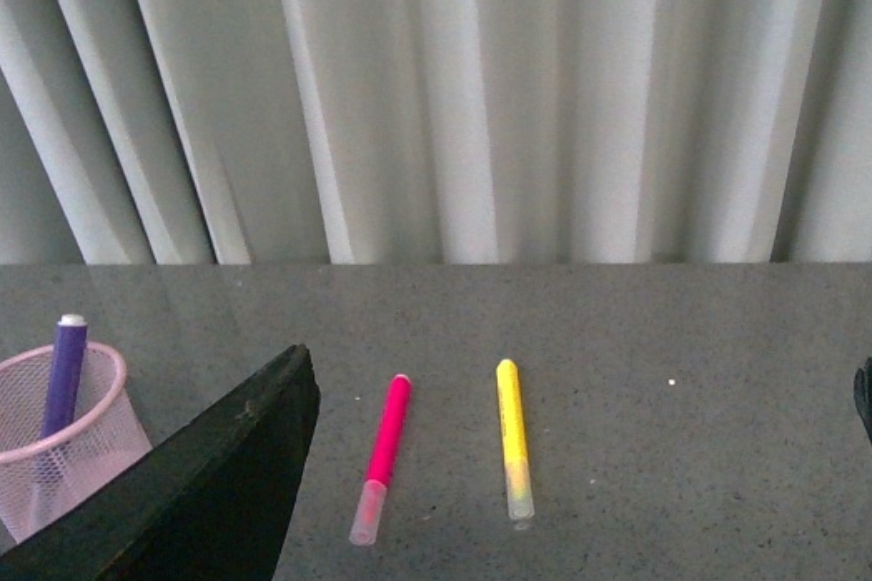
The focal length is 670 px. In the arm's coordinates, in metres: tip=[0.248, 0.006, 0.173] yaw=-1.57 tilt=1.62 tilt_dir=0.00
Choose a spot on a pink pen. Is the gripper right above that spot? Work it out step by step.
Pink pen: at (385, 451)
Spot straight below the gripper: below the picture
Gap right in the picture ~ -0.109 m
Gap up in the picture ~ 0.242 m
Picture right, in the arm's axes = (cos(yaw), sin(yaw)) = (cos(-1.57), sin(-1.57)) = (0.001, -1.000)
Picture up, in the arm's axes = (-sin(yaw), cos(yaw)) = (1.000, 0.001)
Move = gap right * picture right + gap up * picture up = -0.109 * (0.001, -1.000) + 0.242 * (1.000, 0.001) = (0.242, 0.109) m
Goal = tip + move = (0.248, 0.006) + (0.242, 0.109) = (0.490, 0.115) m
Distance to move = sqrt(0.242**2 + 0.109**2) = 0.265 m
Lined up (within 0.02 m)? 0.265 >= 0.02, so no
